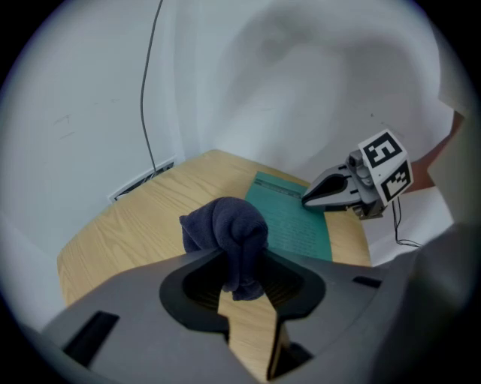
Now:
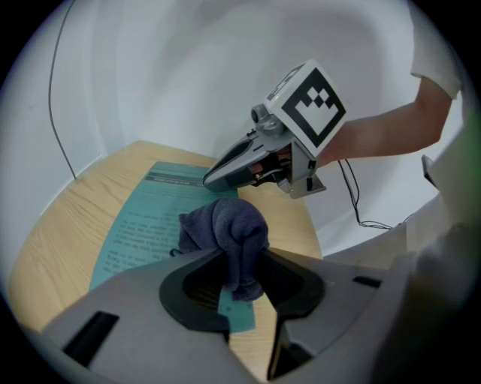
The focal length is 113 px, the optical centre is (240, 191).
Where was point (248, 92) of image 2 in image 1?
[326, 123]
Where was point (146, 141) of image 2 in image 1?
[223, 150]
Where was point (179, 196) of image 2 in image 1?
[283, 204]
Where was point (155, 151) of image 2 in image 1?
[235, 161]
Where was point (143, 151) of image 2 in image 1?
[224, 159]
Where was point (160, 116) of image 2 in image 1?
[242, 132]
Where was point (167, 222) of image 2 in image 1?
[283, 224]
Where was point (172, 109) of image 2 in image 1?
[255, 128]
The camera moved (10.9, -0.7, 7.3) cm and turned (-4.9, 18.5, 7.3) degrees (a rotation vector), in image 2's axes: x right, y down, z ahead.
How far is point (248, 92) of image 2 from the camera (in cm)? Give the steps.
Match in image 1: (326, 123)
Lens distortion: too large to triangulate
Estimated depth ~ 21.9 cm
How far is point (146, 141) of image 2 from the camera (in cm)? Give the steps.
Match in image 1: (223, 150)
Lens distortion: too large to triangulate
Estimated depth ~ 33.7 cm
